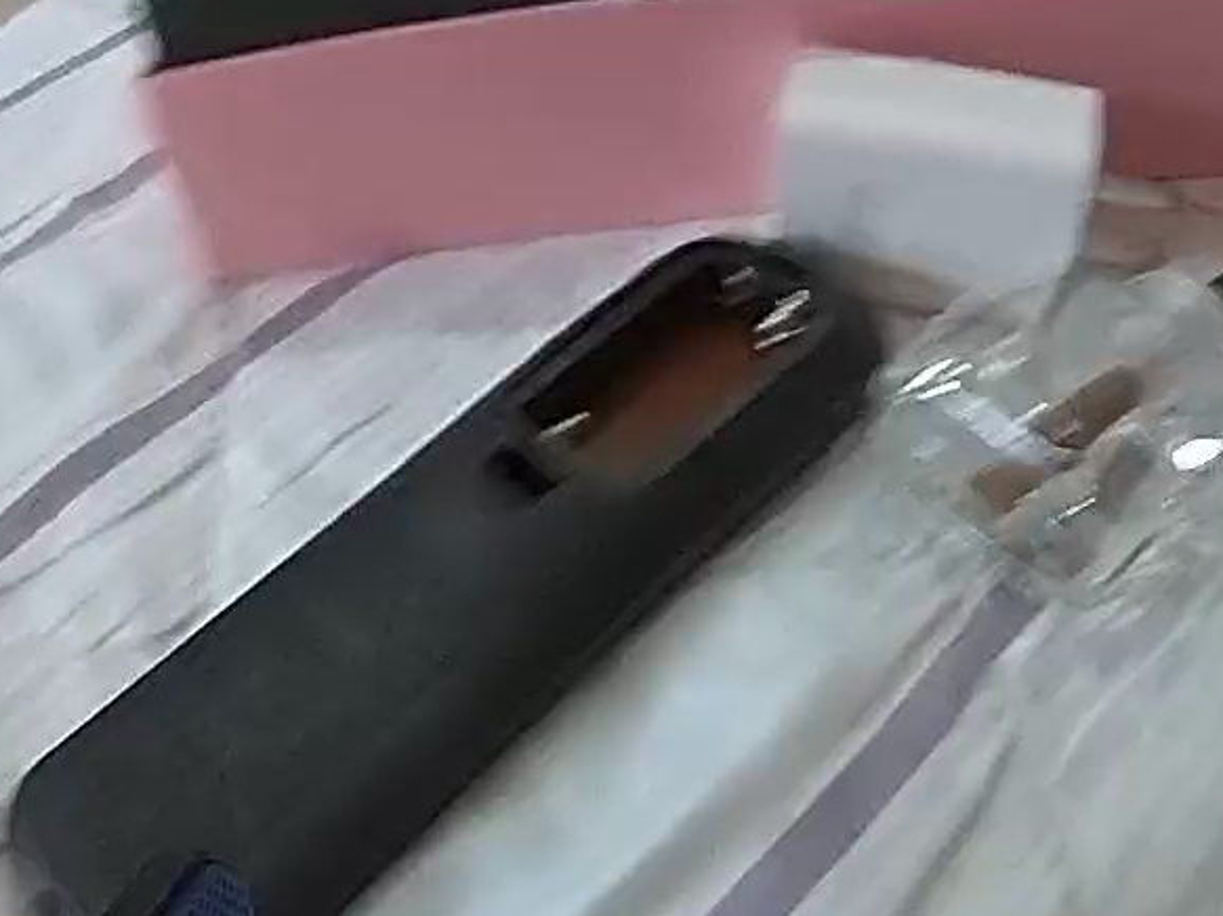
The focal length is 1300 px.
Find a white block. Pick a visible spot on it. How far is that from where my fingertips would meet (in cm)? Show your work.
Where the fingertips would meet: pixel (773, 823), depth ≈ 13.1 cm
White block: pixel (942, 179), depth ≈ 19.4 cm
Ahead = object depth - fingertip depth = 19.4 - 13.1 = 6.3 cm
Right of the fingertips ≈ 2.6 cm
Down from the fingertips ≈ -8.1 cm
Total distance = sqrt(ahead^2 + right^2 + down^2) = sqrt(6.3^2 + 2.6^2 + (-8.1)^2) = 10.6 cm
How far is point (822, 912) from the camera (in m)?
0.144
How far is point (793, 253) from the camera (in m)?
0.203
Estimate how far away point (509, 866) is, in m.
0.148
